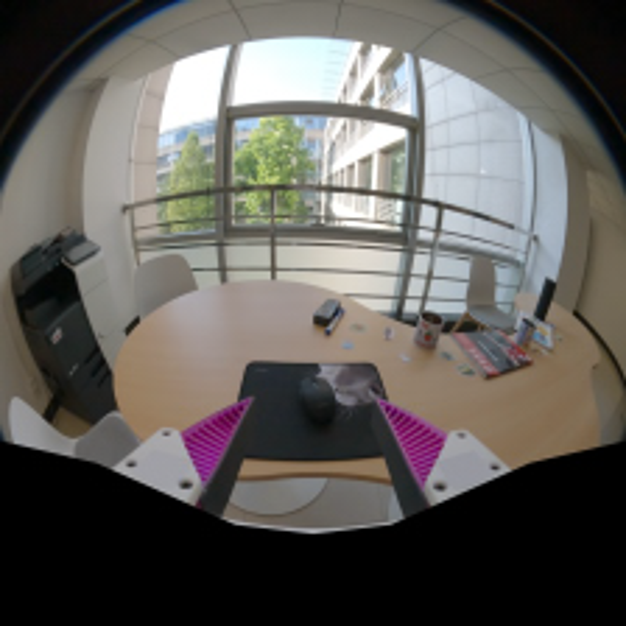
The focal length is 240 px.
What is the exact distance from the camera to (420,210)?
5.564ft

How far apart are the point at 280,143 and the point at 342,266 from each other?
3.615 feet

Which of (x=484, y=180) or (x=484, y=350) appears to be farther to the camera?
(x=484, y=180)

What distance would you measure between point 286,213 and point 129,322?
64.12 inches

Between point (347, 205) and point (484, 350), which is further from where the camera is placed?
point (347, 205)

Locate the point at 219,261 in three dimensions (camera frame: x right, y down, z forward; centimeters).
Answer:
(-77.0, -41.7, 187.4)

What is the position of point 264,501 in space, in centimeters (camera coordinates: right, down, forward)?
(-21.6, 83.0, 80.9)

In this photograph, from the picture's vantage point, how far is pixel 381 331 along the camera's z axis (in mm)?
699

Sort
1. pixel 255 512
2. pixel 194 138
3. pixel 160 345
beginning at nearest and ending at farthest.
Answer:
pixel 160 345 → pixel 255 512 → pixel 194 138

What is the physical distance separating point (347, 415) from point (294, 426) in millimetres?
102

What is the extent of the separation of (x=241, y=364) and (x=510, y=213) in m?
2.734

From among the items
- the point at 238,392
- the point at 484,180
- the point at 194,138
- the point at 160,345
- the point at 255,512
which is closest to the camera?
the point at 238,392

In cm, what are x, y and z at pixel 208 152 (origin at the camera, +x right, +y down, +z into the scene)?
(-83.7, -127.2, 149.8)

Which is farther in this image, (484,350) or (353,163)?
(353,163)

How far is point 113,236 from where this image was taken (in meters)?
1.398

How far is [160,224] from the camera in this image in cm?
169.3

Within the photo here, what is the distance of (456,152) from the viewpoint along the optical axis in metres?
1.492

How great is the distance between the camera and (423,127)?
4.414 ft

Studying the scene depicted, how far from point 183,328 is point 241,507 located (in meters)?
0.816

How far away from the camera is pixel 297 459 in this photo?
34.4 centimetres

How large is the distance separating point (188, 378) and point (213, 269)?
1.612m

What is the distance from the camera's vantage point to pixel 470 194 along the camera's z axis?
1.661m

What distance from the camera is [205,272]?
1.941m
